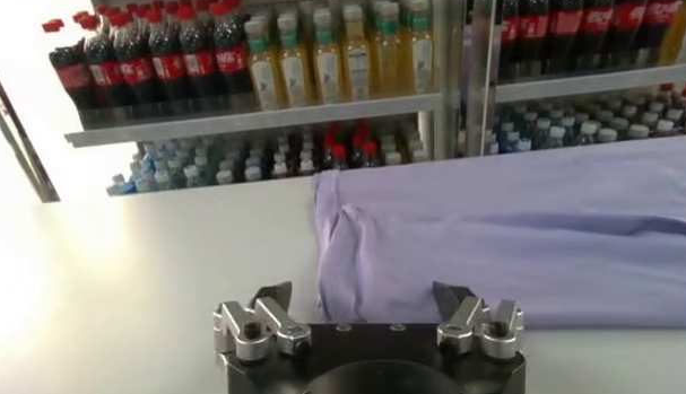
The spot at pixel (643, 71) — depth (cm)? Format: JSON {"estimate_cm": 85.8}
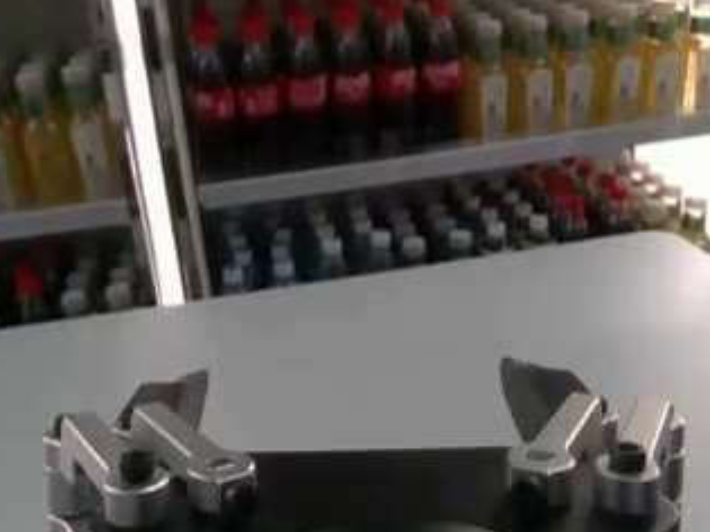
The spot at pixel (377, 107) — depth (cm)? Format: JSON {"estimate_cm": 115.6}
